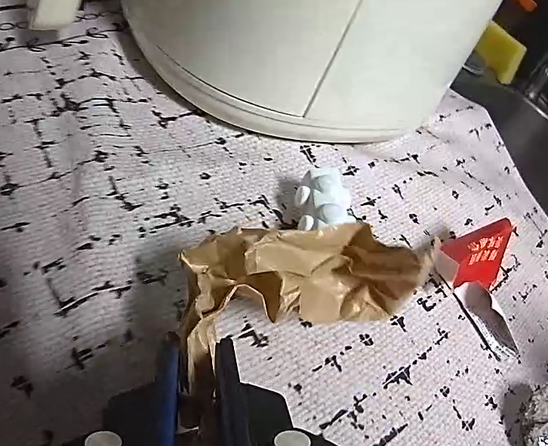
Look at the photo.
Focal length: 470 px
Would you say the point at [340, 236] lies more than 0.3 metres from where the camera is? no
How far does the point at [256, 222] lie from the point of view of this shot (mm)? approx. 209 millimetres
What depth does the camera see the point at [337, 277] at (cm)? approx. 16.4 centimetres
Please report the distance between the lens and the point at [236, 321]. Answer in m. approx. 0.172 metres
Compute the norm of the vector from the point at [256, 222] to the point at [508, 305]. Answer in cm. approx. 16.2 centimetres
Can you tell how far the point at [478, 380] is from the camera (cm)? approx. 20.3 centimetres
